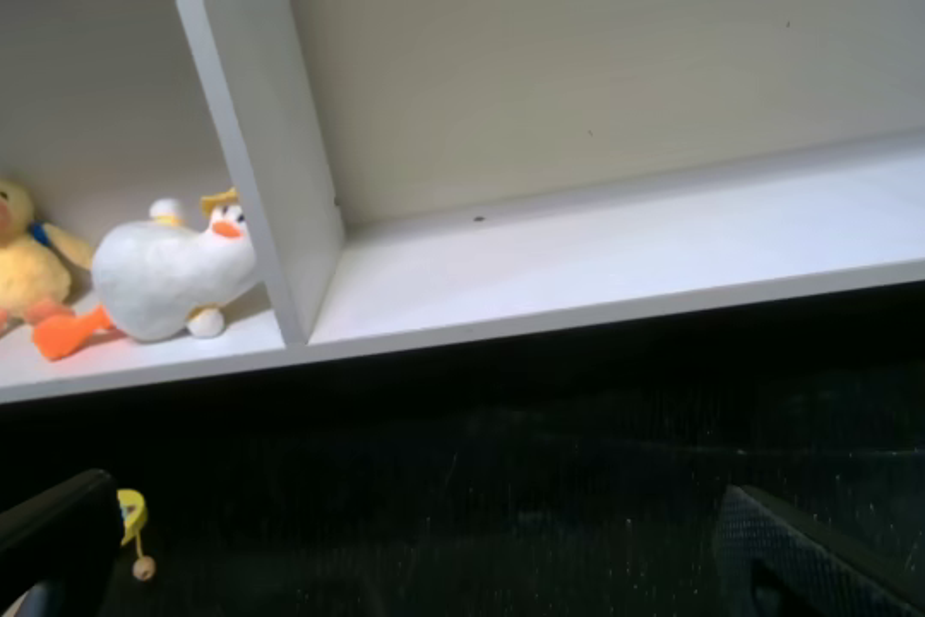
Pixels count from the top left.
**Question:** how far forward must the claw go to be level with the yellow duck
**Answer:** 317 mm

**Question:** to reach the yellow duck do the jaws go right?
**Answer:** no

**Question:** Which way to the white duck plush from the tool tip, left or right?
**Answer:** left

**Question:** How far should I advance the hand so its fingertips are level with the white duck plush?
**Answer:** 239 mm

